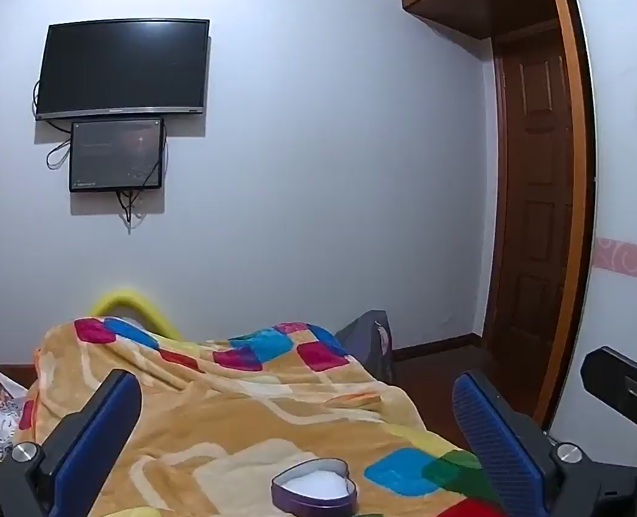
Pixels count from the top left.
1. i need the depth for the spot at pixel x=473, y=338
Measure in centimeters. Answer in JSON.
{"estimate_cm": 232}
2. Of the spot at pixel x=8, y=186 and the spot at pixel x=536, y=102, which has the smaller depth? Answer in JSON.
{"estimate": "spot at pixel x=8, y=186"}
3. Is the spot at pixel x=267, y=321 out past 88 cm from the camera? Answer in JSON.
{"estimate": true}
